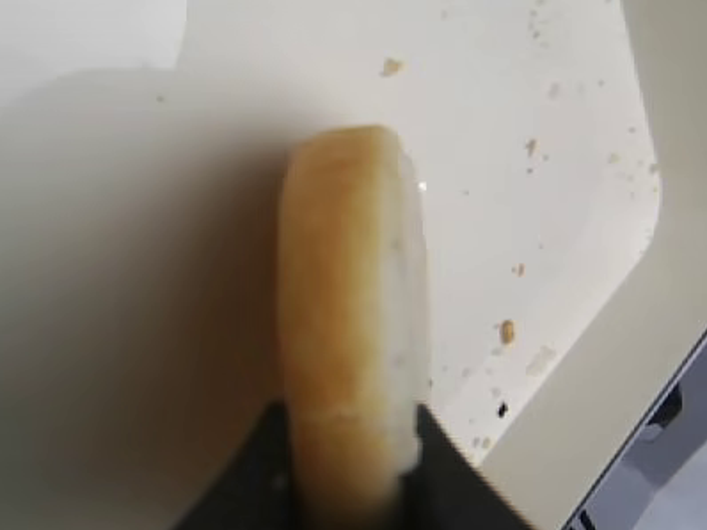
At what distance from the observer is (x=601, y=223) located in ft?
0.749

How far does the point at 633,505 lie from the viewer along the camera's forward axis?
18.82 inches

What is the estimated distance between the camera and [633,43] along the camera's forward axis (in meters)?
0.211

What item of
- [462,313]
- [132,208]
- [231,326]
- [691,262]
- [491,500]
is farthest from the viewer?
[691,262]

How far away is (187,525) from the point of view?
8.5cm

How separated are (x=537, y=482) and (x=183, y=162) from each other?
0.132 m

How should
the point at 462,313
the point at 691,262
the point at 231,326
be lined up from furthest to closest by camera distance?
the point at 691,262 → the point at 462,313 → the point at 231,326

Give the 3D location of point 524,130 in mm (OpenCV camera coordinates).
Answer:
(38, -30, 194)

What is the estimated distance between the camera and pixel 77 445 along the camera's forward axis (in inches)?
5.56

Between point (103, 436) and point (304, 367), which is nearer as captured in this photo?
point (304, 367)

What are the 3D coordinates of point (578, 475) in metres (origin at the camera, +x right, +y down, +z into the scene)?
(0.056, 0.053, 0.220)

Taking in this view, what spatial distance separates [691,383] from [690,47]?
0.933ft

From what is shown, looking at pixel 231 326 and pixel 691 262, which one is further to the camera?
pixel 691 262

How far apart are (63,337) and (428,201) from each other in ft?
0.262

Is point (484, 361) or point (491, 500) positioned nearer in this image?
point (491, 500)

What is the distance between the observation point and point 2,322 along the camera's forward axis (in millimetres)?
126

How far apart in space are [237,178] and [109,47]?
0.031 metres

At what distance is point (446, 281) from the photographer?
192mm

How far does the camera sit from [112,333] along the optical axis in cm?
13.9

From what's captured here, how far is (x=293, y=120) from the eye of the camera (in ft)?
0.492

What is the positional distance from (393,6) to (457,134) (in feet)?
0.108

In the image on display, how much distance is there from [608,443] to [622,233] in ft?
0.185

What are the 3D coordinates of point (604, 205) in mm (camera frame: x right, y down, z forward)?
(65, -15, 227)
